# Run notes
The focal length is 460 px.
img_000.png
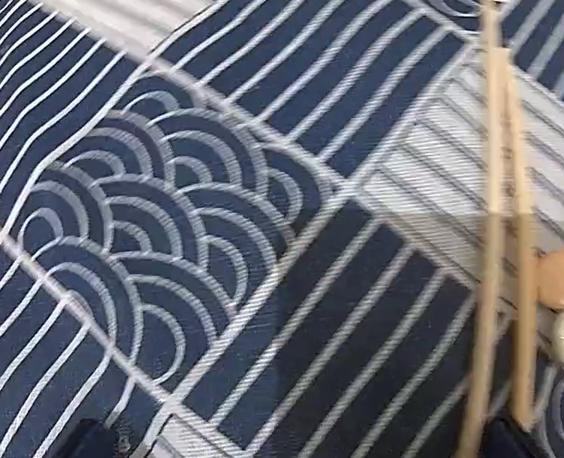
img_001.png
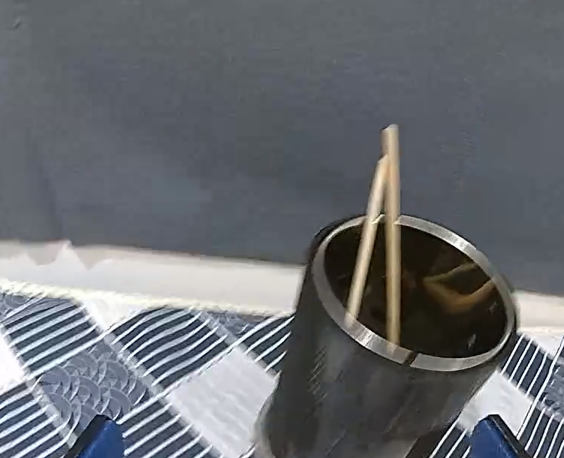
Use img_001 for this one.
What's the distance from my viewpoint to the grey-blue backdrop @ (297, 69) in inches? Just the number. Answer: 12.4
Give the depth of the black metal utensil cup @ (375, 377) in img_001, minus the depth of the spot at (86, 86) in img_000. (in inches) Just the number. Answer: 1.7
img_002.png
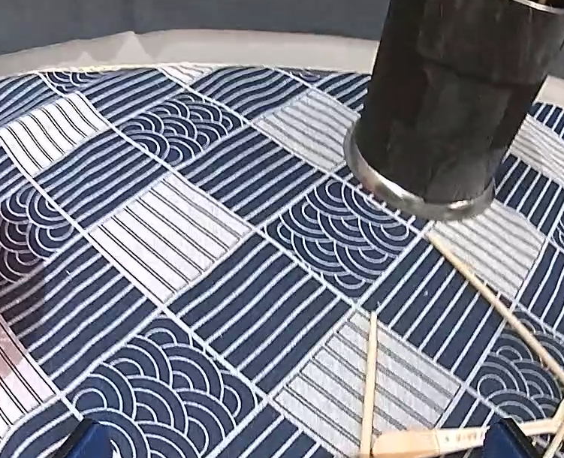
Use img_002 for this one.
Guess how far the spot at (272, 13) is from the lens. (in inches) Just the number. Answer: 16.3
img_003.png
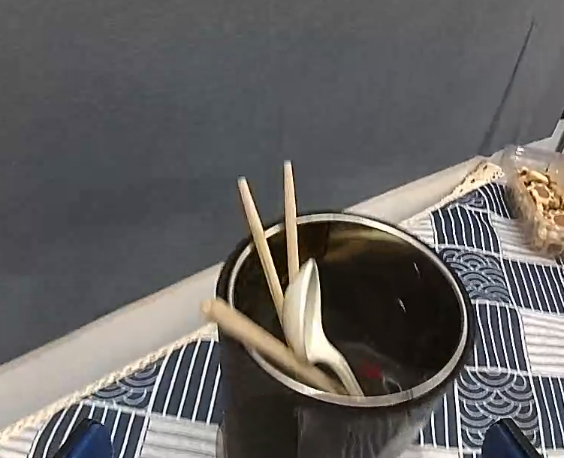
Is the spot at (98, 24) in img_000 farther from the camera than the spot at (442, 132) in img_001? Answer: Nope
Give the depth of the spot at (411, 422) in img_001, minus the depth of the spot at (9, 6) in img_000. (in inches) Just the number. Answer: 1.5
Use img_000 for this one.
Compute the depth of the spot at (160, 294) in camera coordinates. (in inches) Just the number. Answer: 4.5
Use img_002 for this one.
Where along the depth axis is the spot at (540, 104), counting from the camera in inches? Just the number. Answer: 16.8
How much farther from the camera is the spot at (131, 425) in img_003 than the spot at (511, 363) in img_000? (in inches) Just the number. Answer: 7.0
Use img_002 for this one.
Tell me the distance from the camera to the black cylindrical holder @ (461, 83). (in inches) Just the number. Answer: 9.0
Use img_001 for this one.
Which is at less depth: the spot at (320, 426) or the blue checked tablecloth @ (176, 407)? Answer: spot at (320, 426)
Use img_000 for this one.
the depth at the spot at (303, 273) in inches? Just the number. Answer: 4.5
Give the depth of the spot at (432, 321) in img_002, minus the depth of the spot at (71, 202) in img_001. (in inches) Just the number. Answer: -5.2
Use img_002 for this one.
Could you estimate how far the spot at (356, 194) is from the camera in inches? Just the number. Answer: 12.0
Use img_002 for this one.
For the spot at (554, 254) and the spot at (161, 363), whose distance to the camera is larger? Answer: spot at (554, 254)
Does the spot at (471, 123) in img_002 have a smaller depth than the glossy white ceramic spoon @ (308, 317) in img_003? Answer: Nope
